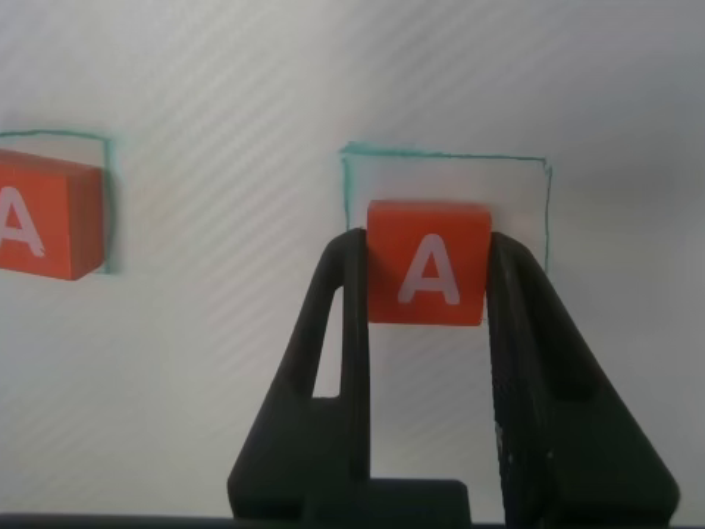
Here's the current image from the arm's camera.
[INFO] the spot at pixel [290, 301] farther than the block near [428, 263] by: 3.2 centimeters
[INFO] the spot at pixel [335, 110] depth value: 12.7 centimeters
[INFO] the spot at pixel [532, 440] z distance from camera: 7.2 centimeters
